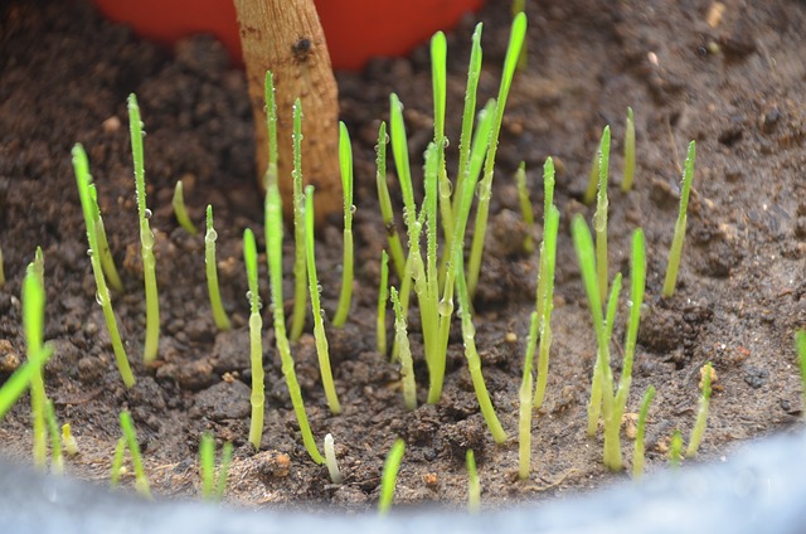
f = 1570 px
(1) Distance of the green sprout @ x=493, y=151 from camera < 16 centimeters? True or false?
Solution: false
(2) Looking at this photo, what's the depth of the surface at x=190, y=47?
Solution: about 41.9 centimeters
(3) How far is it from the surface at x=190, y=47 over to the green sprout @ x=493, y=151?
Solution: about 11.3 centimeters
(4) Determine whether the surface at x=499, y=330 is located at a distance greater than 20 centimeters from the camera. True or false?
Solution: true
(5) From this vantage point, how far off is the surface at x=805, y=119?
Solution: about 40.3 centimeters
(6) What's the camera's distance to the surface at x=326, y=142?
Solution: about 39.2 centimeters
